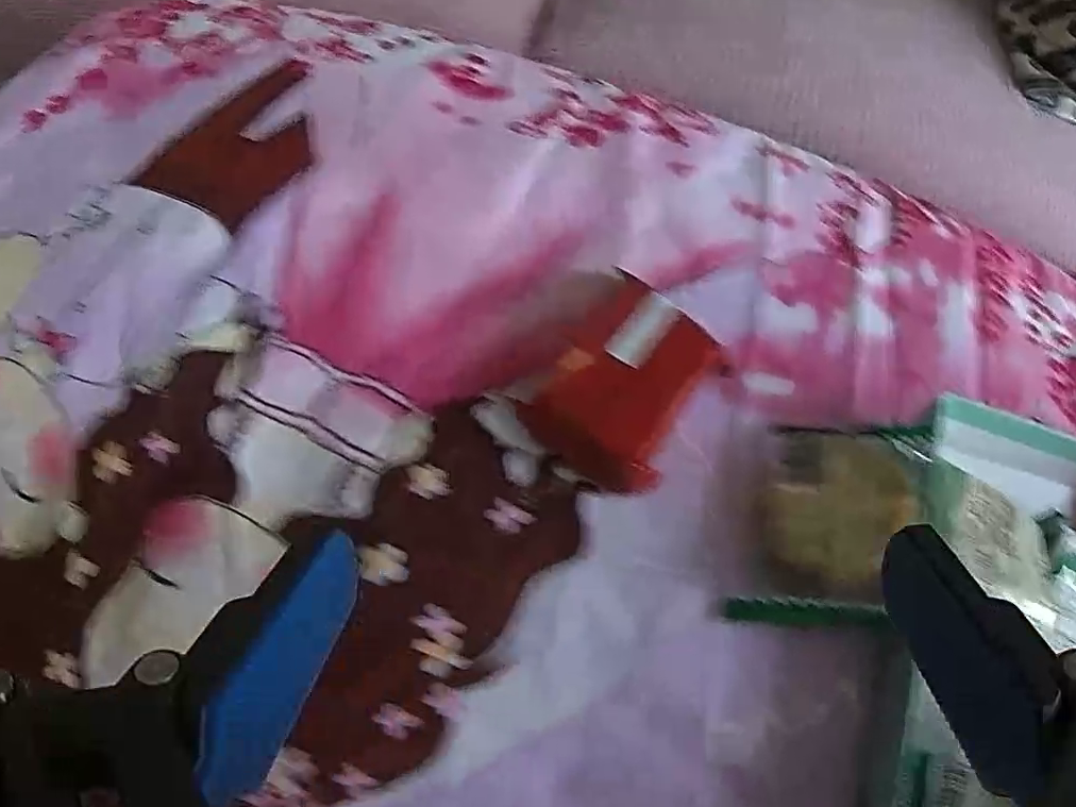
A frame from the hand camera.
If the thin green strip were shoved to the right across the picture, would it head toward the edge or the middle?
Answer: the edge
If the red packet at (618, 388) is tapped gently on its right side as the camera sees it, so it shifts a bit, are the thin green strip and the red packet at (618, 388) closer together or further apart afterwards?
Answer: further apart
Horizontally speaking, is the round biscuit pack between the red packet at (618, 388) and the right edge of the image?
Answer: yes
Should a rope on the round biscuit pack be pulled rightwards to centre it in the frame?
Answer: no
